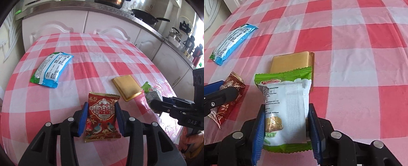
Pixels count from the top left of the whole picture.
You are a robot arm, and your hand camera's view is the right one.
Prompt: Report the depth value at the green-and-white wrapper @ (286, 113). Give it in cm. Just the number.
Response: 10.5

Prompt: Of the spot at pixel (225, 52) and the spot at pixel (314, 130), which is a longer way from the camera?
Response: spot at pixel (225, 52)

Prompt: is the spot at pixel (288, 14) nearer to camera compared to the spot at pixel (394, 150)
Answer yes or no.
Response: No

Prompt: How much distance lies between the spot at pixel (287, 38) and the green-and-white wrapper @ (286, 113), point to point in cm? Just the number.
Response: 15.8

Prompt: How much distance lies between the spot at pixel (363, 121) and the spot at pixel (205, 82), point to point in cm? Just the number.
Response: 27.4

Prompt: I'd like the distance from the camera to the spot at pixel (363, 121). Give it in cm. Just the number.
Response: 12.5

Prompt: From this vantage point, how far off is the spot at pixel (287, 38) in cm? Just the number.
Response: 22.8

